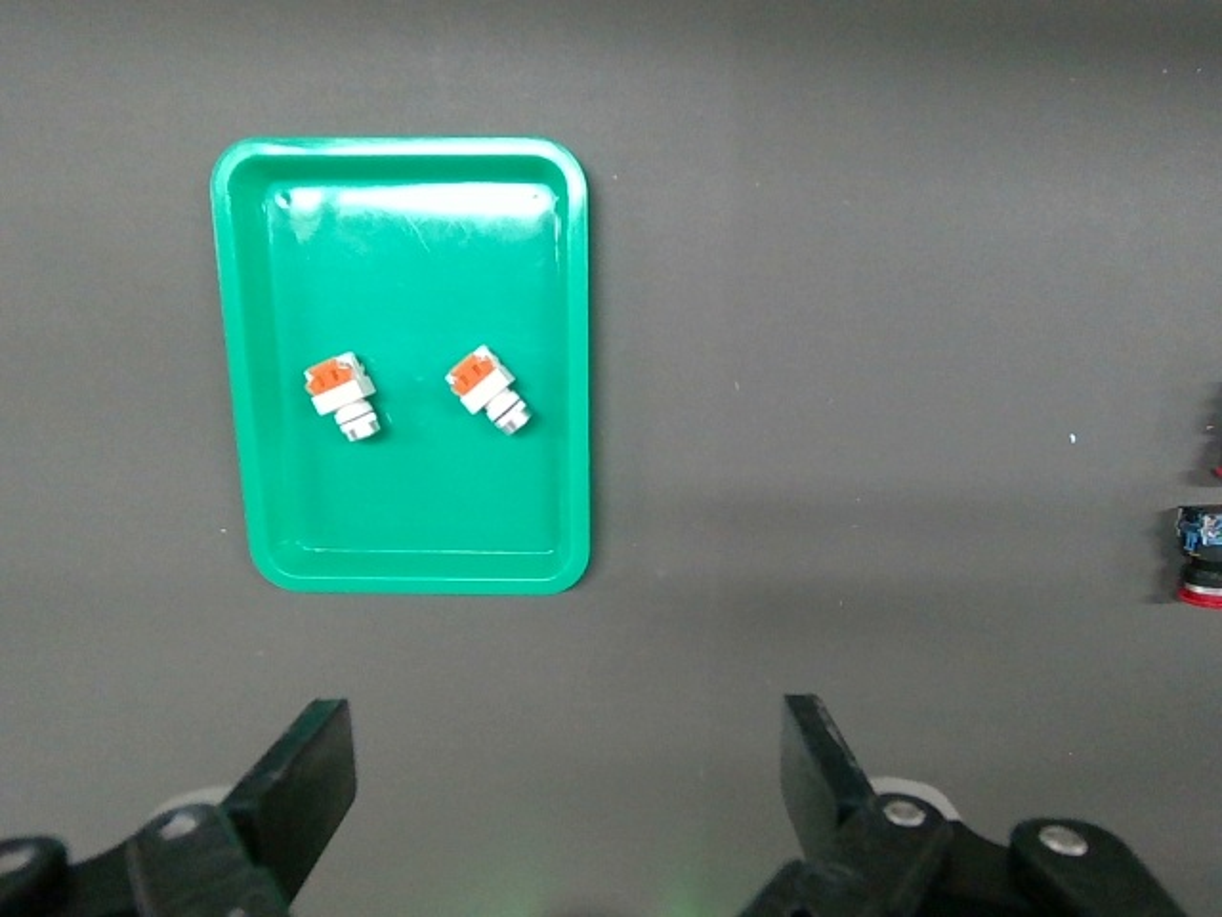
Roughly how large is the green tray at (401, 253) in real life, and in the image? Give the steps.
Physical span ≈ 32.9 cm
Edge pixels: (399, 140), (403, 591)
Span in pixels = √((403 - 399)² + (591 - 140)²) = 451 px
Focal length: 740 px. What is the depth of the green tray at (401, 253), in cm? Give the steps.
Depth = focal length × physical span / span in pixels = 740 × 32.9 / 451 = 54.0 cm
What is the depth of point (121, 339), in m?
0.565
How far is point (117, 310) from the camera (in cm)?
55.9
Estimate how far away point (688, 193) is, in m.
0.533
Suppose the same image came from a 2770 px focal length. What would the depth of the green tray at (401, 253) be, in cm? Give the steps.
Depth = focal length × physical span / span in pixels = 2770 × 32.9 / 451 = 202.1 cm
